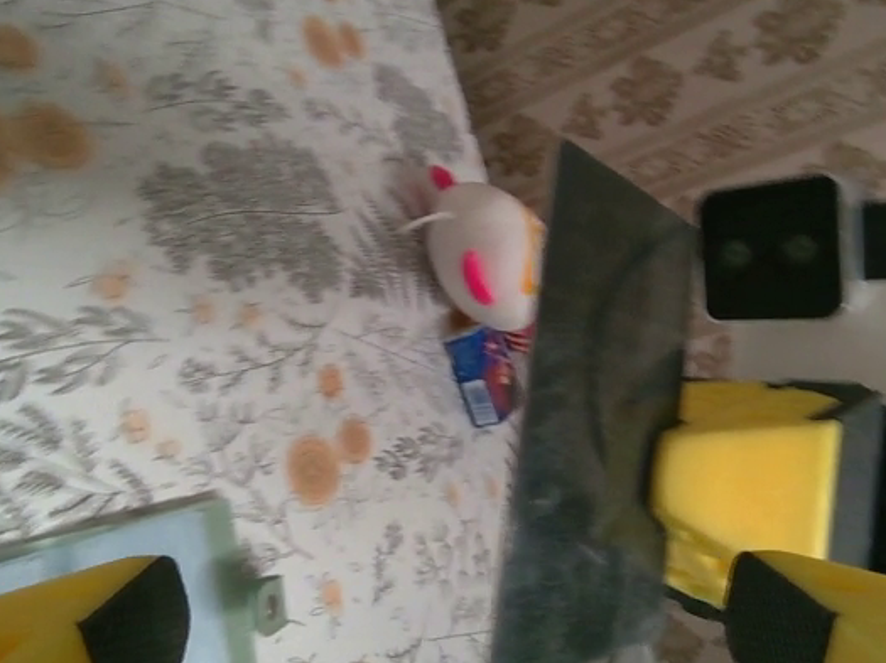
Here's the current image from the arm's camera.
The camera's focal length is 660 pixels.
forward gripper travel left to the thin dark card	2.7 cm
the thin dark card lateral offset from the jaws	right: 2.5 cm
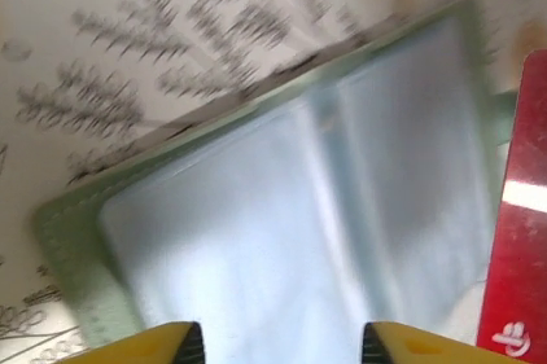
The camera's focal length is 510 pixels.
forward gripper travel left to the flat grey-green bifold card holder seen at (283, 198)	4.7 cm
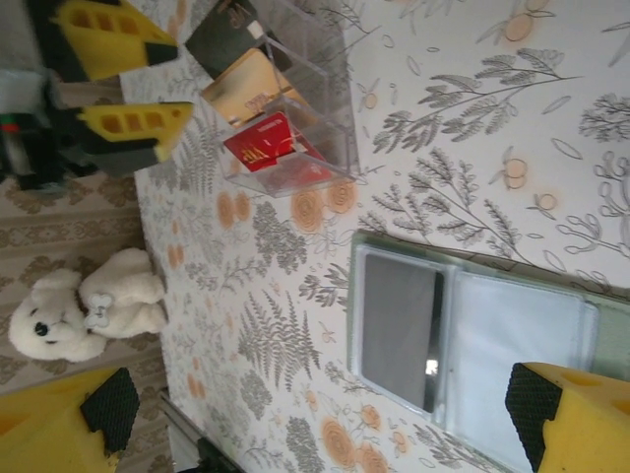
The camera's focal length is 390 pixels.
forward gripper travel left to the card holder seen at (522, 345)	7.0 cm
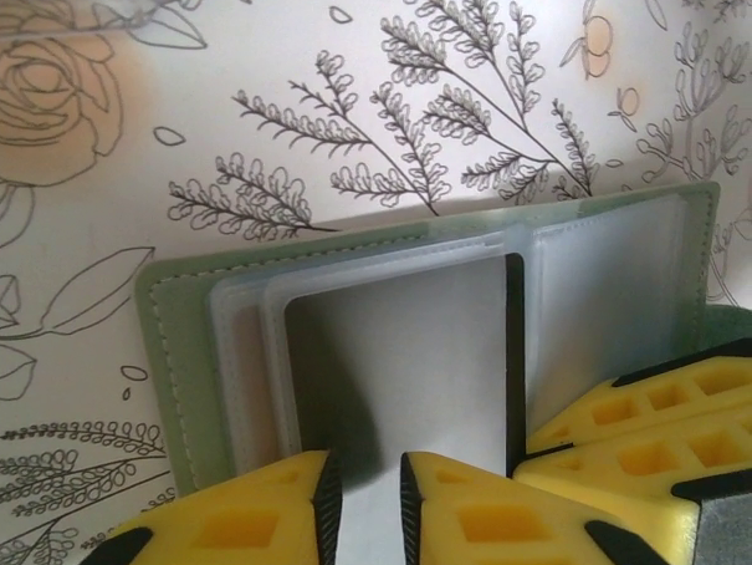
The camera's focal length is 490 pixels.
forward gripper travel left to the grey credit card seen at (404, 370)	1.6 cm
